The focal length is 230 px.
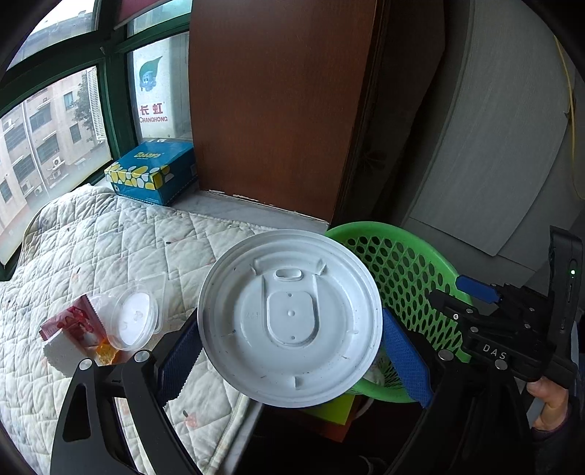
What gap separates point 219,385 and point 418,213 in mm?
623

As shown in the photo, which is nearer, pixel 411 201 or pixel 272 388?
pixel 272 388

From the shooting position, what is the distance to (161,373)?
0.203ft

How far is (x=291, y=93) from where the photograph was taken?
27.2cm

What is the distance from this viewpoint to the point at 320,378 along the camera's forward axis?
0.094 meters

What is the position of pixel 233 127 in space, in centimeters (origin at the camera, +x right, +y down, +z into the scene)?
(-10.0, -20.9, 34.0)

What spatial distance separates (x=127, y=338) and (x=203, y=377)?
0.403ft

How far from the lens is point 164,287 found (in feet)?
0.958

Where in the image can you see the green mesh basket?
[403,262]

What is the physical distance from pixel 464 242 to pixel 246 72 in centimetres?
72.4

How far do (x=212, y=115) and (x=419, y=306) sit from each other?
1.667ft

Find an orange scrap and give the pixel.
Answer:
(106, 352)

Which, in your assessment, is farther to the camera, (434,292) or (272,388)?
(434,292)

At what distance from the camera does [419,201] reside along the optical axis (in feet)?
1.773

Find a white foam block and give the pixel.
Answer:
(62, 352)

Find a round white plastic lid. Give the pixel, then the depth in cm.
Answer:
(289, 316), 11.2 cm

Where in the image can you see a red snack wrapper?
(74, 322)

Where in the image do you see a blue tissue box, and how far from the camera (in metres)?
(153, 172), 0.363 metres

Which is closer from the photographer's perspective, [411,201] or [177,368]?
[177,368]

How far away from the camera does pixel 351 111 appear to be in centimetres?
26.5

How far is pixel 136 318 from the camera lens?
9.30 inches

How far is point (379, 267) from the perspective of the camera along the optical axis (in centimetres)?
39.2

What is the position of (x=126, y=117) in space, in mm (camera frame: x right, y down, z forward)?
(-563, -445, 511)
